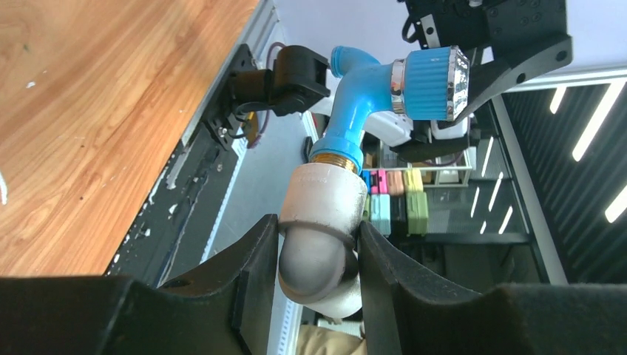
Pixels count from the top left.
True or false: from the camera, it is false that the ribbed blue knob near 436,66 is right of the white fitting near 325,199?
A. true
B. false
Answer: B
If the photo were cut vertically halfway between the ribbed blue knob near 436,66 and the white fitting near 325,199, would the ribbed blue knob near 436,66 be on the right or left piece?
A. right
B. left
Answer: A
